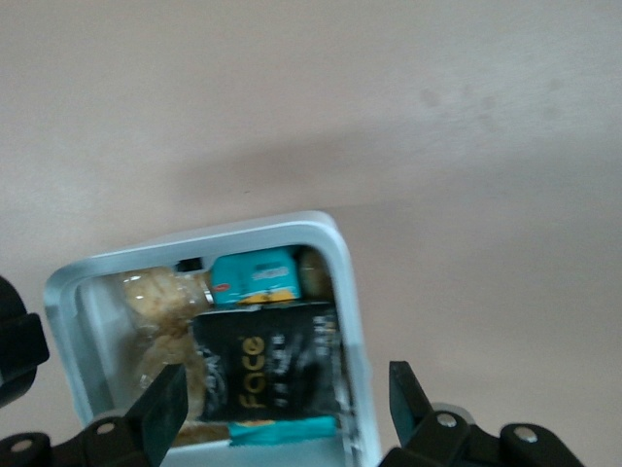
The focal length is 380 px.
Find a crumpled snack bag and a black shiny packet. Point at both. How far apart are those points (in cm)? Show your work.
Crumpled snack bag: pixel (160, 315), depth ~ 22.2 cm
Black shiny packet: pixel (267, 365), depth ~ 18.9 cm
Gap across the image ~ 7.0 cm
Depth gap = 22.2 - 18.9 = 3.3 cm
Total distance = sqrt(gap across the image**2 + depth gap**2) = sqrt(7.0**2 + 3.3**2) = 7.7 cm
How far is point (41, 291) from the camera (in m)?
0.32
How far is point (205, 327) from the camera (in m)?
0.19
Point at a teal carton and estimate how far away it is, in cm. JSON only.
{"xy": [255, 277], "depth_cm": 20.9}
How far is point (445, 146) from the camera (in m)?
0.28
